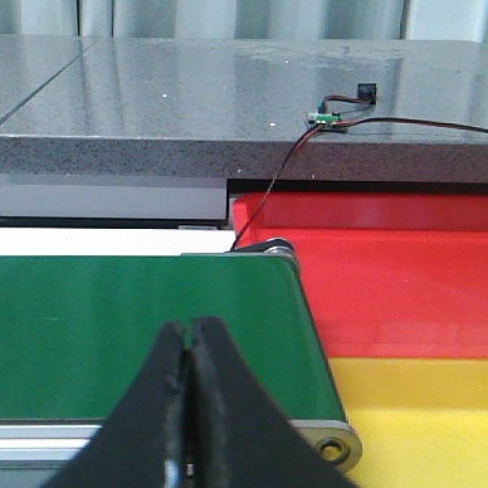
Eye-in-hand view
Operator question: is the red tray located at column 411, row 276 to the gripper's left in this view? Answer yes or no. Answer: no
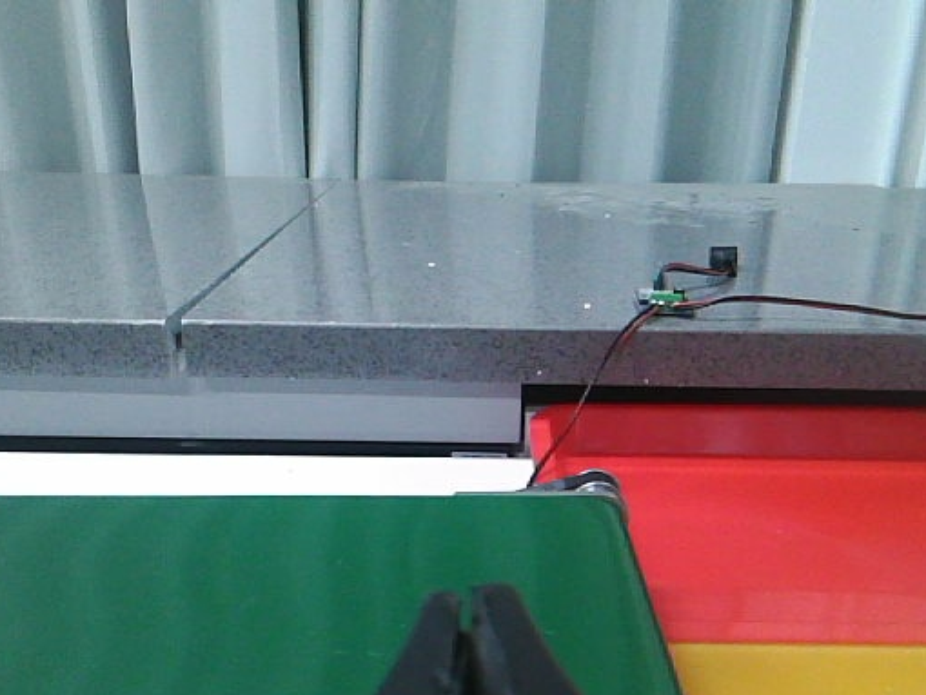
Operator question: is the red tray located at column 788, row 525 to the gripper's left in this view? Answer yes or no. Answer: no
